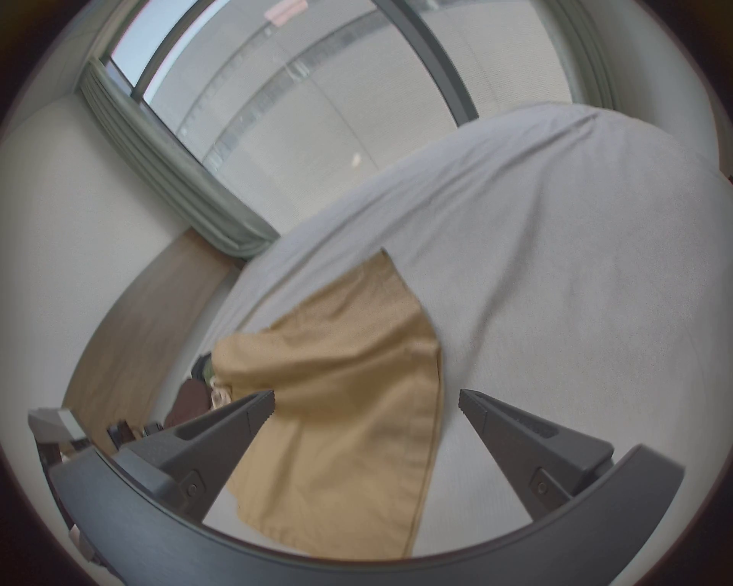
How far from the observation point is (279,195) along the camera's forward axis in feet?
3.571

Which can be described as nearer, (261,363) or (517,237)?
(517,237)

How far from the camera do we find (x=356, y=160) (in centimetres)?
97.6

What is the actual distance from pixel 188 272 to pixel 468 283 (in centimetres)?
132.4

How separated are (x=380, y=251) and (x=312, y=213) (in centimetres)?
101.4

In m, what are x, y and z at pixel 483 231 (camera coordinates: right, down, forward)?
(0.161, -0.085, 0.240)

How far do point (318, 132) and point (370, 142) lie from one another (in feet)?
0.940

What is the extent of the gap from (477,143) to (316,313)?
66.1 centimetres

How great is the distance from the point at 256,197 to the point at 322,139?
21.45 inches

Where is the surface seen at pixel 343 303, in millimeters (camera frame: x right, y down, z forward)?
(-35, 17, 312)

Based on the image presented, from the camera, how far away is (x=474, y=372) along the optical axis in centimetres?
14.8

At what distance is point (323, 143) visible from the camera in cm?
90.6

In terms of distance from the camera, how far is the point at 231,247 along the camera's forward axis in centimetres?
108.3

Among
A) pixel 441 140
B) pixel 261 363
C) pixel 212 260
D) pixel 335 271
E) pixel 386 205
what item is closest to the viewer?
pixel 261 363

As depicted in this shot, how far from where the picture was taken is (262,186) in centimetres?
103.6

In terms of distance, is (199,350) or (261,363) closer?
(261,363)

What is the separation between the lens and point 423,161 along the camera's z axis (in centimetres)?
60.2

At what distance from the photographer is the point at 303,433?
7.88 inches

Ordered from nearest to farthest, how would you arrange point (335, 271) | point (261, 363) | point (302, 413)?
point (302, 413)
point (261, 363)
point (335, 271)

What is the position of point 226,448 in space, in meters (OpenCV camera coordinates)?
(-0.047, 0.053, 0.047)

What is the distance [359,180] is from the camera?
1.053m
